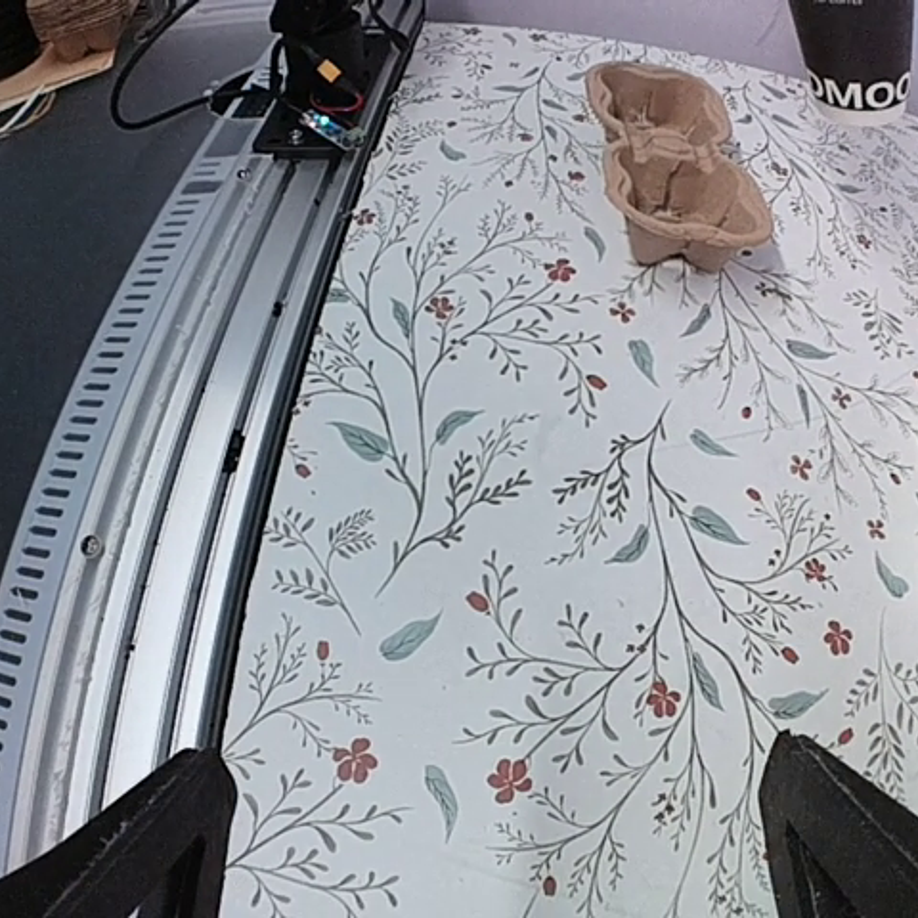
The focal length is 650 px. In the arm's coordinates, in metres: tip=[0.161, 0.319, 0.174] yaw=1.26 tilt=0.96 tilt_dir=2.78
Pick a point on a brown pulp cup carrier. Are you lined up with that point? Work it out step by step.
Brown pulp cup carrier: at (687, 201)
Spot straight below the gripper: (466, 790)
Error right in the picture ≈ 0.148 m
Error up in the picture ≈ 0.342 m
Picture right, in the arm's axes = (cos(yaw), sin(yaw)) = (cos(1.26), sin(1.26)) = (0.306, 0.952)
Picture up, in the arm's axes = (-sin(yaw), cos(yaw)) = (-0.952, 0.306)
Move = error right × picture right + error up × picture up = 0.148 × (0.306, 0.952) + 0.342 × (-0.952, 0.306) = (-0.280, 0.246) m
Goal = tip + move = (0.161, 0.319) + (-0.280, 0.246) = (-0.119, 0.565) m
Length of the move = √((-0.280)² + 0.246²) = 0.373 m
Lined up (within 0.02 m)? 0.373 ≥ 0.02, so no
